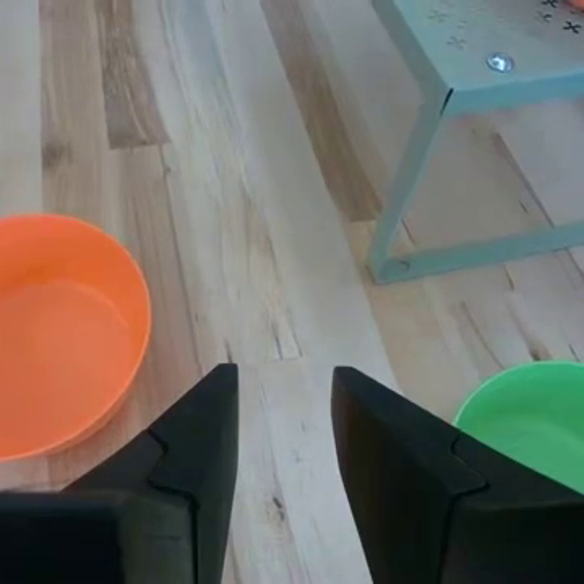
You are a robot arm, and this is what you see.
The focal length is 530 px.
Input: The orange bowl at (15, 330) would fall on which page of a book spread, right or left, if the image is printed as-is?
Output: left
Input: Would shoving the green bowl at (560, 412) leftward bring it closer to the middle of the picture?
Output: yes
